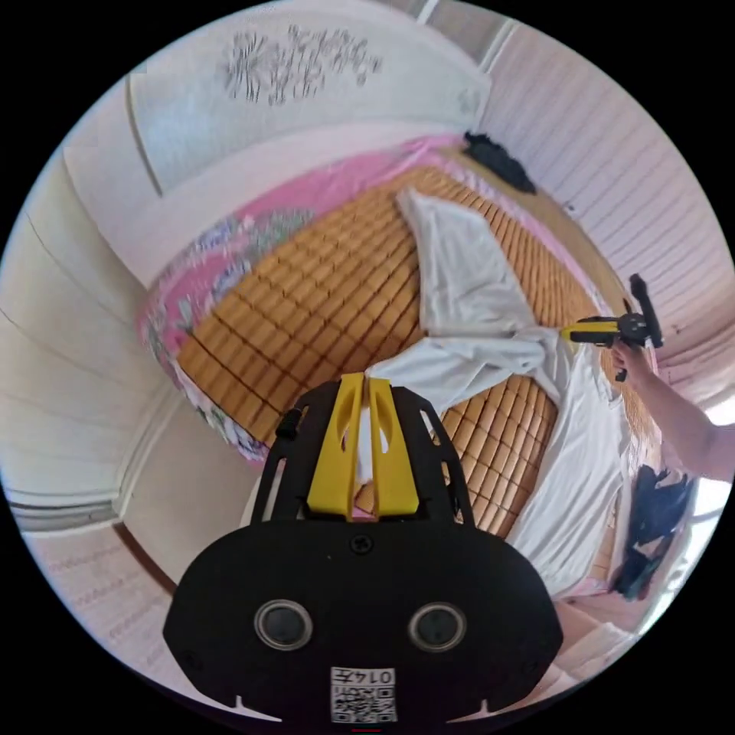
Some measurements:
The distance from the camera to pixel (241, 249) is 0.351 meters.
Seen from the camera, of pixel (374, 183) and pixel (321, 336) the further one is pixel (374, 183).
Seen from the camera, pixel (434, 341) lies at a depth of 0.348 meters.
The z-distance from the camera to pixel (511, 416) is 0.367 meters.
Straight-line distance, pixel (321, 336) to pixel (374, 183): 0.527 meters.
